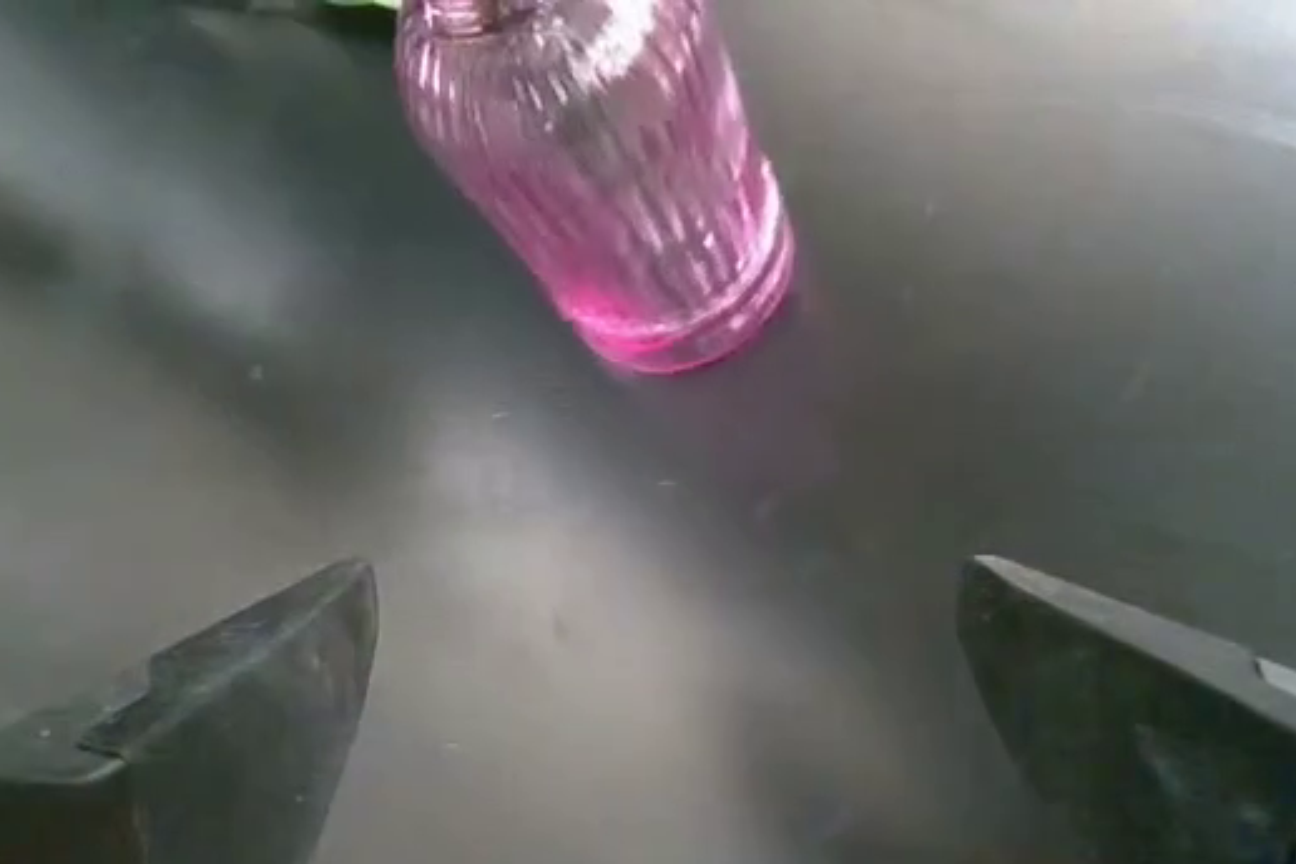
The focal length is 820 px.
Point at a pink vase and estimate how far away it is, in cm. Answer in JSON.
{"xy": [573, 101], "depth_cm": 14.4}
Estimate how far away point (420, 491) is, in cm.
23.9
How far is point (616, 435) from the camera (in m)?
0.223
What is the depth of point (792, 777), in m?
0.183
